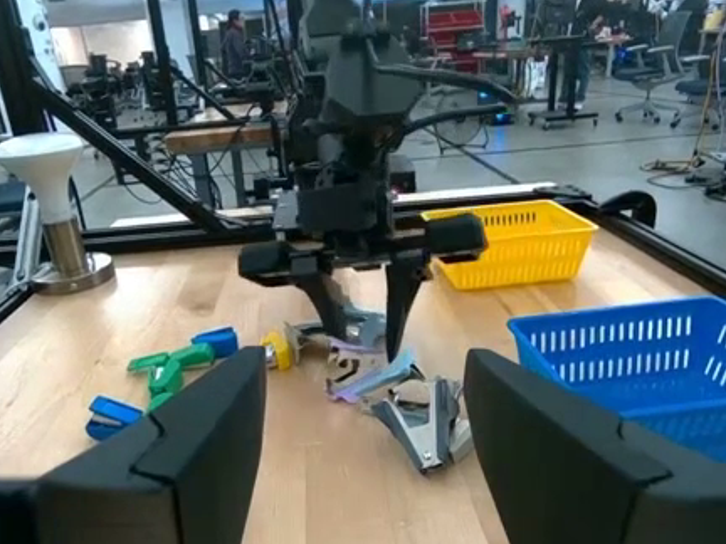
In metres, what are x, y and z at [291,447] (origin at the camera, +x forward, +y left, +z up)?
(0.354, 0.047, -0.115)

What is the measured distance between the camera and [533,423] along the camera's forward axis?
0.080m

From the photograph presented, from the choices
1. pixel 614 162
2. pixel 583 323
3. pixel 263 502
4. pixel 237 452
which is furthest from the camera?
pixel 614 162

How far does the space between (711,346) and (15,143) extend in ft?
2.249

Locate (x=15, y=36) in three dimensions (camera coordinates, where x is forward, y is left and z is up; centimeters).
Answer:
(62.5, 41.6, 28.3)

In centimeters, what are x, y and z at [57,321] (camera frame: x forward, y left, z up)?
(54.4, 31.8, -5.2)

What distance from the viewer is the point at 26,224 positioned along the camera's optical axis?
63.8 cm

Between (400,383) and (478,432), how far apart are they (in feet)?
0.916

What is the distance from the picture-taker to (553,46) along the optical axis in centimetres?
398.8

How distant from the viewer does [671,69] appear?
4.190 m

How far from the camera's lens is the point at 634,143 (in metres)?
4.031

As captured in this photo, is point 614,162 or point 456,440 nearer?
point 456,440

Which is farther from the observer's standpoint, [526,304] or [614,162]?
[614,162]

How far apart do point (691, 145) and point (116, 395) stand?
4.429 metres

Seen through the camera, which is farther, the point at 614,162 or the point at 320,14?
the point at 614,162

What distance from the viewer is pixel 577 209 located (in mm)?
758

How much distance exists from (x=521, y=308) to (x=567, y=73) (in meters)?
4.213

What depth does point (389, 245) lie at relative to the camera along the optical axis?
404mm

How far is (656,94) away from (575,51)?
3.143ft

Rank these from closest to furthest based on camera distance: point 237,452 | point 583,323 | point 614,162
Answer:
point 237,452 < point 583,323 < point 614,162

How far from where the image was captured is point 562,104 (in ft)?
14.363

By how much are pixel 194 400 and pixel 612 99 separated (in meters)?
5.141

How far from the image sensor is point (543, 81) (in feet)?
13.902
